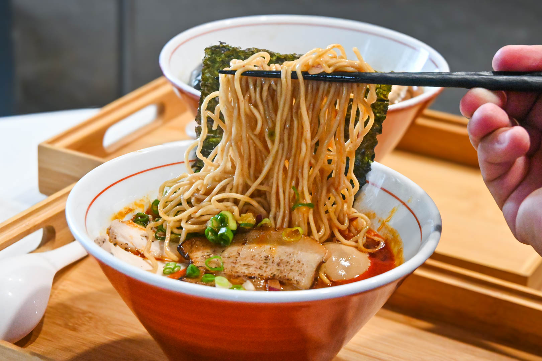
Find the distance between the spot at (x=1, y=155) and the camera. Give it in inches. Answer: 26.0 inches
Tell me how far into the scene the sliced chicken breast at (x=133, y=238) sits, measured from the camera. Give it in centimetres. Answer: 43.2 centimetres
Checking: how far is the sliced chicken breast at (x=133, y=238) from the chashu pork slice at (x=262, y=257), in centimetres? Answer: 7.1 centimetres
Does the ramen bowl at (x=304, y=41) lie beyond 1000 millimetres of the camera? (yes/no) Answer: no
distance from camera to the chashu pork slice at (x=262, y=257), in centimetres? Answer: 42.0 centimetres
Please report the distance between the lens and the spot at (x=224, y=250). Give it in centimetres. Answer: 42.8 centimetres
